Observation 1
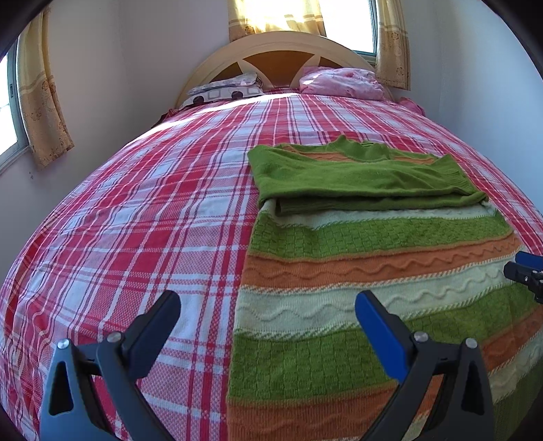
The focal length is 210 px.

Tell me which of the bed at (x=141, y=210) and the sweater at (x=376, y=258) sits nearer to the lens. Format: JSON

{"value": "sweater"}

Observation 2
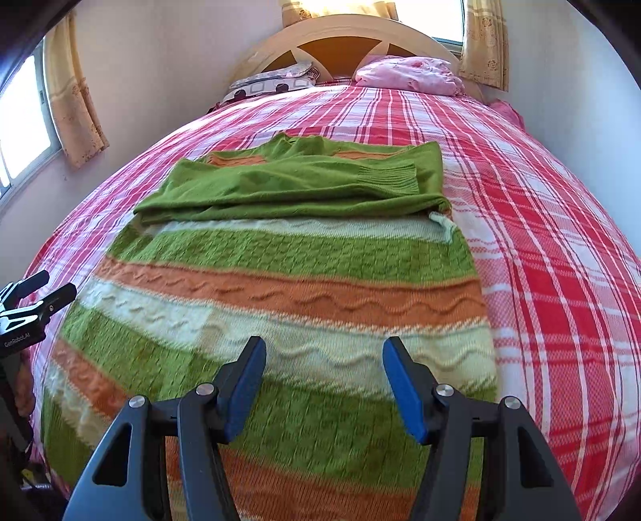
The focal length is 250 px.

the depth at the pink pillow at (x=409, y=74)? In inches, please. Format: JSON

{"value_in": 34.4}

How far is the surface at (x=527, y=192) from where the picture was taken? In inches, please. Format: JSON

{"value_in": 9.6}

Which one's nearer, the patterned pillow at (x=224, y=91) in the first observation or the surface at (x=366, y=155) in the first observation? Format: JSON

{"value": "surface at (x=366, y=155) in the first observation"}

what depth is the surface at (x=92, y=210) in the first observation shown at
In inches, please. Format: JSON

{"value_in": 12.5}

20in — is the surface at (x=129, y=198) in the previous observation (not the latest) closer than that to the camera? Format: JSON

{"value": true}

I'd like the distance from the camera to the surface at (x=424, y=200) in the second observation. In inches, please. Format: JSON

{"value_in": 7.6}

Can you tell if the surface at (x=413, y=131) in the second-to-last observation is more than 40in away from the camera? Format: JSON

{"value": false}

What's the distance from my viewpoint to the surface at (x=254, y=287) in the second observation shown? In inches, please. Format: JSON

{"value_in": 6.4}

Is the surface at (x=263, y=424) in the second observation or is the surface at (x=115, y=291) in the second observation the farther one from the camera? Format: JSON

{"value": "surface at (x=115, y=291) in the second observation"}

